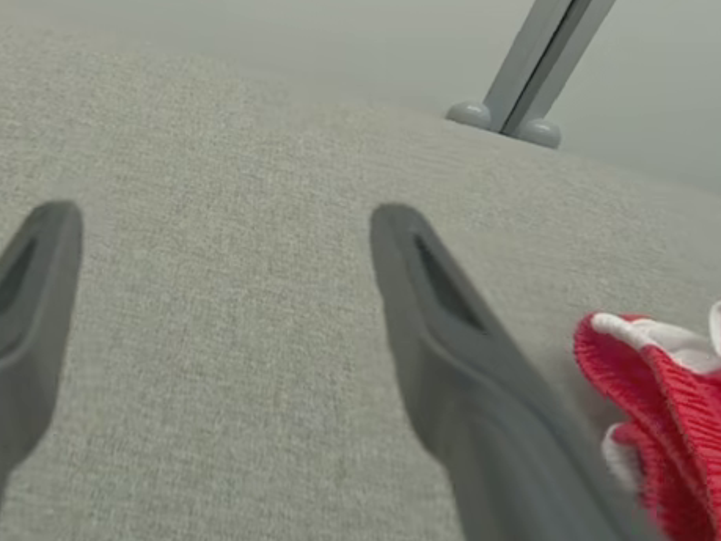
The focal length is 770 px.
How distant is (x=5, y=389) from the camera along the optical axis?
75 millimetres

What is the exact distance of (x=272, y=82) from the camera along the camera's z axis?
0.40 m

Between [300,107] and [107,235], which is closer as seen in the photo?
[107,235]

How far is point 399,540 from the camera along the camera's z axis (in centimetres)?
22.1

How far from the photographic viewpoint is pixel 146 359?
0.765ft

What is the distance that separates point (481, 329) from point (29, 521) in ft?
0.49

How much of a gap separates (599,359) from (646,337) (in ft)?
0.06

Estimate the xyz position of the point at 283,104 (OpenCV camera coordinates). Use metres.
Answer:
(-0.039, -0.085, 0.384)

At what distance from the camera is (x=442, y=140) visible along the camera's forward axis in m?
0.41

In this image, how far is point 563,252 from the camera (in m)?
0.35

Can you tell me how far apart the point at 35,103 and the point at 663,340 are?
0.26 m

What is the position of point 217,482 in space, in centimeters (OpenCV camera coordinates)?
(-3.9, 5.7, 21.4)

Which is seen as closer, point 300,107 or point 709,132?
point 300,107

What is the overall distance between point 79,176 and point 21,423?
0.22m

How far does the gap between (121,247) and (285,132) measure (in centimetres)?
12.3

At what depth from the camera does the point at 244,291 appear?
0.876 ft

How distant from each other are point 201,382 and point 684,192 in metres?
0.33

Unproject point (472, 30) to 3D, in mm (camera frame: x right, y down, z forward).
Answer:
(100, -215, 685)

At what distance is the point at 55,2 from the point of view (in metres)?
0.66

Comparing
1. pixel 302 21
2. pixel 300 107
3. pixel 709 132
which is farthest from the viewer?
pixel 709 132

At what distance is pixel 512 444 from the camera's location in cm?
7.5

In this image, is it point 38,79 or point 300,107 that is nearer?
point 38,79

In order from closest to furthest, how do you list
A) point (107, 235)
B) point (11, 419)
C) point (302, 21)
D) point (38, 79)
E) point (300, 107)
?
point (11, 419), point (107, 235), point (38, 79), point (300, 107), point (302, 21)
